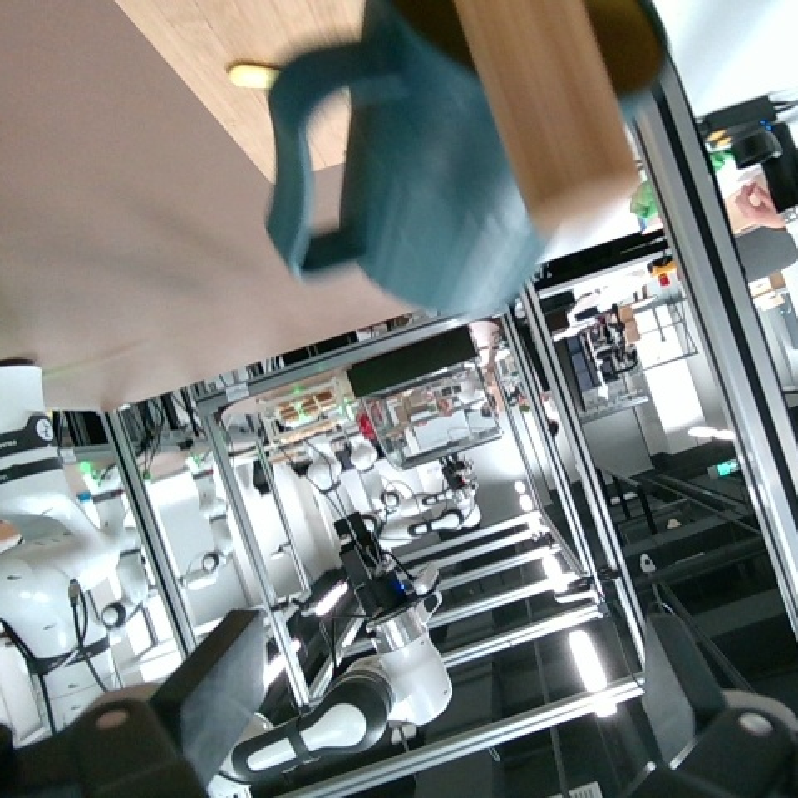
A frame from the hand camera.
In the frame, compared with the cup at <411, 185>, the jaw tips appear lower.
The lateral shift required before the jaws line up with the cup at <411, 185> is 1.2 centimeters to the left.
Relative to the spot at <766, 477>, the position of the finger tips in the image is lower.
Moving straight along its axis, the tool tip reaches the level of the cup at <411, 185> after 1.4 centimeters.
